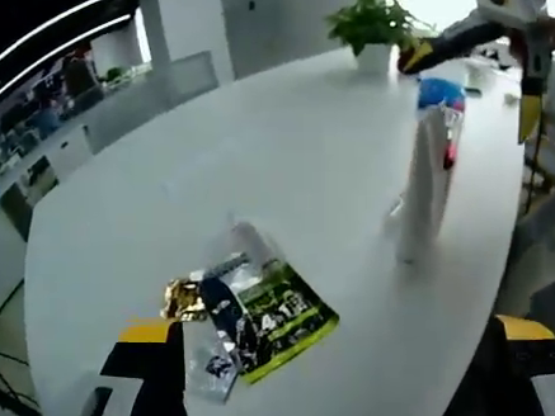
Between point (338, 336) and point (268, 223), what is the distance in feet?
0.613

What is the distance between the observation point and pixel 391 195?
1.197ft

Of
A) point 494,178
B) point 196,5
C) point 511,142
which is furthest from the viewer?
point 196,5

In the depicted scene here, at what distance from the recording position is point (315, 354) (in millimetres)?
226

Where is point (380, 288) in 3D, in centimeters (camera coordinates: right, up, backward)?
(10.7, -8.7, -26.2)

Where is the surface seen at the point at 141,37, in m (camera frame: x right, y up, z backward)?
(-2.562, 2.918, -3.599)

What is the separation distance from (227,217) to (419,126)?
0.312m

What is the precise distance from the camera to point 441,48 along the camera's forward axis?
0.219m

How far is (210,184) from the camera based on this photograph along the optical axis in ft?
1.591

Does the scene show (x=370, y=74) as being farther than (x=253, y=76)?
No

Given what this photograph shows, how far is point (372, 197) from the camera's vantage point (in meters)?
0.372

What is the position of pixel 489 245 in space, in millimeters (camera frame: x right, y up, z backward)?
(262, -49, -258)

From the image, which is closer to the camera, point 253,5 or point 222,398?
point 222,398

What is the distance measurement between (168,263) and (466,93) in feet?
3.045

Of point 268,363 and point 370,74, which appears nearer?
point 268,363

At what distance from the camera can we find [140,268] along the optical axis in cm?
36.1

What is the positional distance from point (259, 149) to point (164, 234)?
0.858 feet

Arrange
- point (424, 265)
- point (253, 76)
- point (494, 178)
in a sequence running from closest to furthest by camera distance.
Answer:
point (424, 265) < point (494, 178) < point (253, 76)

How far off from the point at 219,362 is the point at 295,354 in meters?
0.079

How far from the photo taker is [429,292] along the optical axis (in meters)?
0.241

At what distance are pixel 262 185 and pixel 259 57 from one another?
9.720ft

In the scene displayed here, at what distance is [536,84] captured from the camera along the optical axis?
0.137 meters

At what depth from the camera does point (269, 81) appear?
3.286ft
